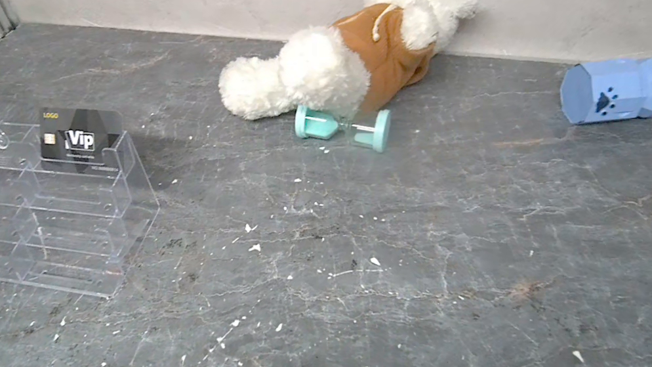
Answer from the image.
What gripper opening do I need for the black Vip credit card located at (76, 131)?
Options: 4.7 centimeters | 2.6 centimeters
4.7 centimeters
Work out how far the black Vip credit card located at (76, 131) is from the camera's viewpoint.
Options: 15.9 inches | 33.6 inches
15.9 inches
